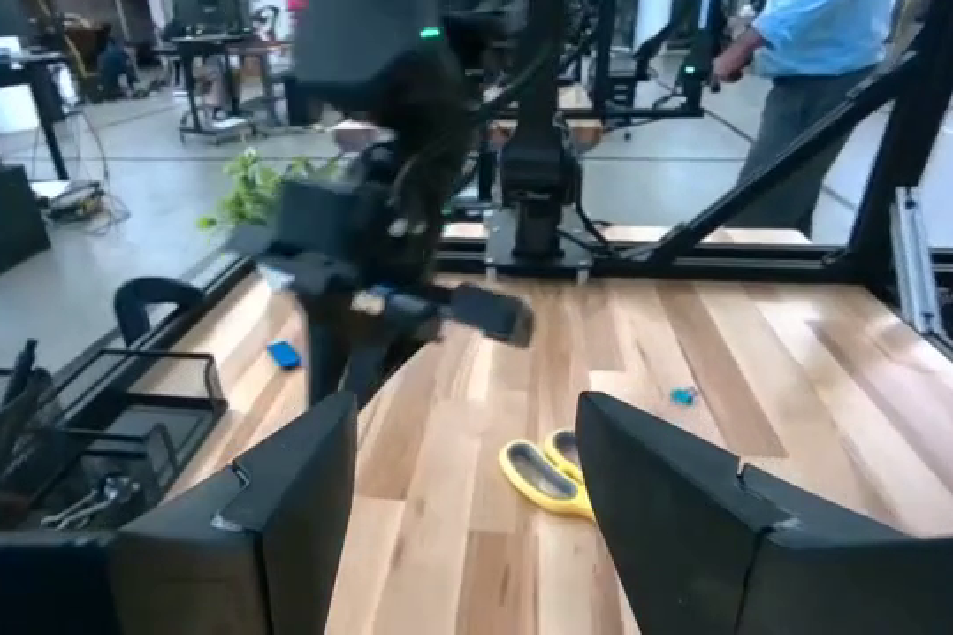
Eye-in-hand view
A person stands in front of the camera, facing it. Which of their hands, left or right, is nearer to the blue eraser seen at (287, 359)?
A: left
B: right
B
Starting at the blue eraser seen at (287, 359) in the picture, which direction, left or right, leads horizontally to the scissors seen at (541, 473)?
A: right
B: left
A
